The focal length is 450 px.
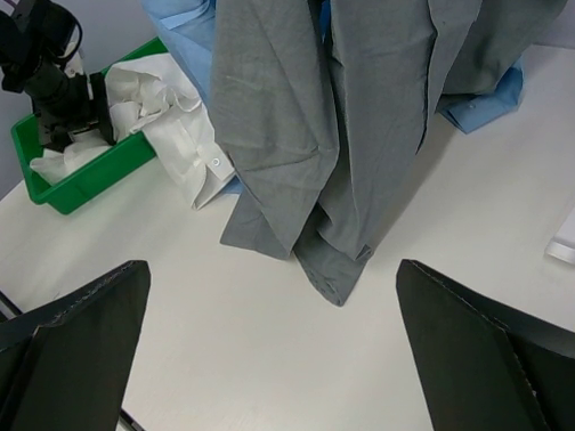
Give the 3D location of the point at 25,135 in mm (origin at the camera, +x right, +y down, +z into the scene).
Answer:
(-478, -147, 796)

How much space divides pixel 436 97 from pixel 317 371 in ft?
1.014

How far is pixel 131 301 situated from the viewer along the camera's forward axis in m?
0.132

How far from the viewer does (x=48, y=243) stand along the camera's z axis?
0.676 meters

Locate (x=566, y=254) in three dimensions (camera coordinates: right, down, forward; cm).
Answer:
(26.9, 3.8, 43.4)

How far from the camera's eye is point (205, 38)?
0.398 m

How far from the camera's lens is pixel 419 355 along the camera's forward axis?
0.131 metres

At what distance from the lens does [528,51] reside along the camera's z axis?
25.11 inches

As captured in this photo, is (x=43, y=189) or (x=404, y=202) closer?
(x=404, y=202)

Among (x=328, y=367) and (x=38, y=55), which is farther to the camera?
(x=38, y=55)

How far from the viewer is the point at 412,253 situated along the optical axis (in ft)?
1.646

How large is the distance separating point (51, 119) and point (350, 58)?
1.638 feet

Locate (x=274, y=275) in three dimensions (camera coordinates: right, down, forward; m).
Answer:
(-0.016, 0.071, 0.534)

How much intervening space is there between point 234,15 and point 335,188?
18.5cm

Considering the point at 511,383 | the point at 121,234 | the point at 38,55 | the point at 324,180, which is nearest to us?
the point at 511,383

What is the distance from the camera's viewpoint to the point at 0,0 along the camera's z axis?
2.329 ft

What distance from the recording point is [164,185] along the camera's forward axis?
68.0 centimetres

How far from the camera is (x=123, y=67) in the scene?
0.758 meters

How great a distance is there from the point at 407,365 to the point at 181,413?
237mm

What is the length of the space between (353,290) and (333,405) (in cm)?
12.3

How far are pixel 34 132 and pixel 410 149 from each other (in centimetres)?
69.6

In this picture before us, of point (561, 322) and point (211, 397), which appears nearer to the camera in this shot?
point (561, 322)

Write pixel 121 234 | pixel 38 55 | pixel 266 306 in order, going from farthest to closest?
pixel 121 234 > pixel 38 55 > pixel 266 306
